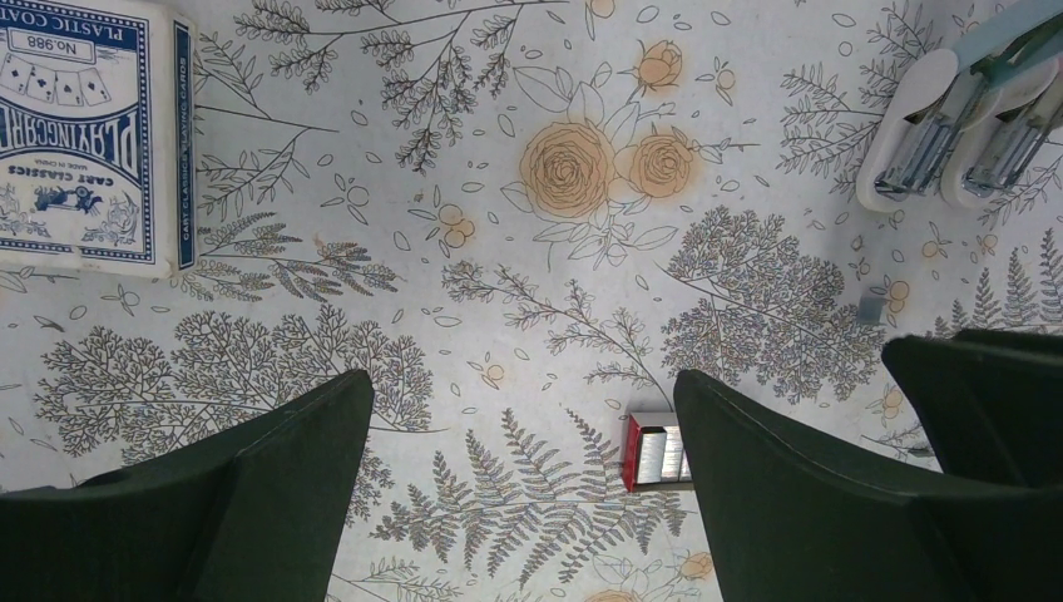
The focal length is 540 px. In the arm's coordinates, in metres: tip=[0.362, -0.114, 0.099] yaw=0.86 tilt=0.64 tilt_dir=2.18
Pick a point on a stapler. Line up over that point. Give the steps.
Stapler: at (972, 118)
Spot straight below the gripper: (491, 300)
Gap right in the picture ≈ 0.201 m
Gap up in the picture ≈ 0.076 m
Picture right, in the arm's axes = (cos(yaw), sin(yaw)) = (cos(0.86), sin(0.86)) = (0.652, 0.758)
Picture up, in the arm's axes = (-sin(yaw), cos(yaw)) = (-0.758, 0.652)
Move = gap right × picture right + gap up × picture up = 0.201 × (0.652, 0.758) + 0.076 × (-0.758, 0.652) = (0.073, 0.202) m
Target = tip + move = (0.362, -0.114) + (0.073, 0.202) = (0.435, 0.088) m
Distance to move = √(0.073² + 0.202²) = 0.215 m
Lined up to begin with (within 0.02 m)? 0.215 ≥ 0.02, so no
